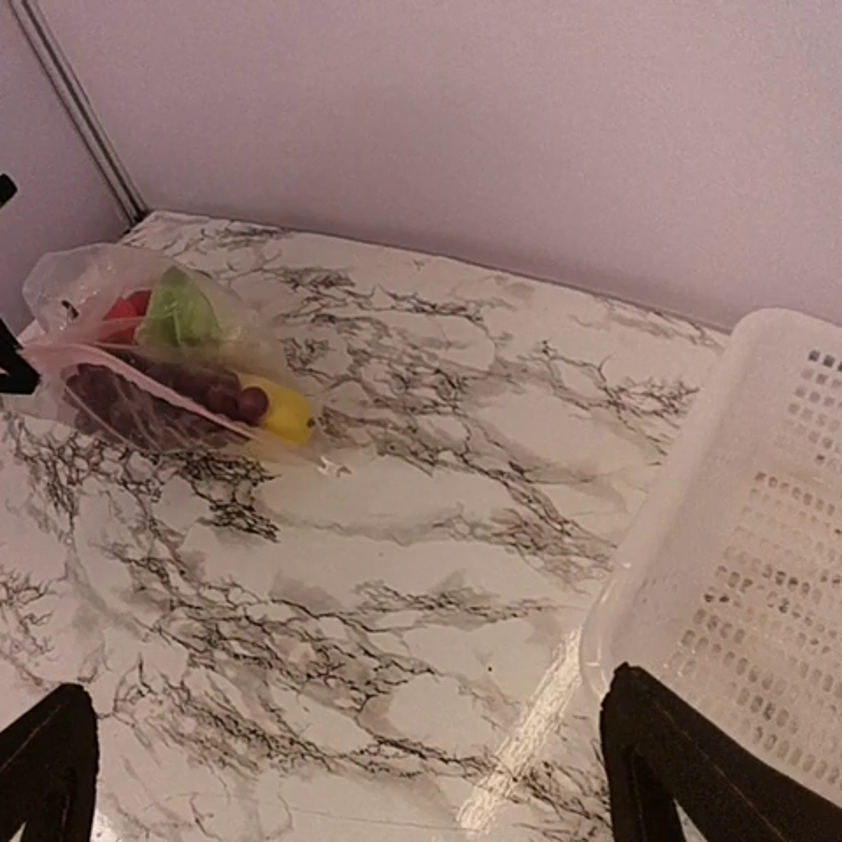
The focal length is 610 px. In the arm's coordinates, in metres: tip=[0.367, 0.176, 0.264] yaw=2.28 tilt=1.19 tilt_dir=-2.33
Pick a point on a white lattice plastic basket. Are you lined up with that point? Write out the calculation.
White lattice plastic basket: at (762, 588)
Spot straight below the gripper: (463, 807)
Error right in the picture ~ 0.201 m
Error up in the picture ~ 0.091 m
Picture right, in the arm's axes = (cos(yaw), sin(yaw)) = (cos(2.28), sin(2.28)) = (-0.651, 0.759)
Picture up, in the arm's axes = (-sin(yaw), cos(yaw)) = (-0.759, -0.651)
Move = error right * picture right + error up * picture up = 0.201 * (-0.651, 0.759) + 0.091 * (-0.759, -0.651) = (-0.200, 0.093) m
Target = tip + move = (0.367, 0.176) + (-0.200, 0.093) = (0.167, 0.269) m
Length of the move = sqrt((-0.200)**2 + 0.093**2) = 0.221 m
Lined up (within 0.02 m)? 0.221 >= 0.02, so no
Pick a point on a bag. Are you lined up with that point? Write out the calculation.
Bag: at (188, 351)
Spot straight below the gripper: (463, 807)
Error right in the picture ~ -0.153 m
Error up in the picture ~ 0.298 m
Picture right, in the arm's axes = (cos(yaw), sin(yaw)) = (cos(2.28), sin(2.28)) = (-0.651, 0.759)
Picture up, in the arm's axes = (-sin(yaw), cos(yaw)) = (-0.759, -0.651)
Move = error right * picture right + error up * picture up = -0.153 * (-0.651, 0.759) + 0.298 * (-0.759, -0.651) = (-0.127, -0.310) m
Target = tip + move = (0.367, 0.176) + (-0.127, -0.310) = (0.240, -0.134) m
Length of the move = sqrt((-0.127)**2 + (-0.310)**2) = 0.335 m
Lined up (within 0.02 m)? 0.335 >= 0.02, so no
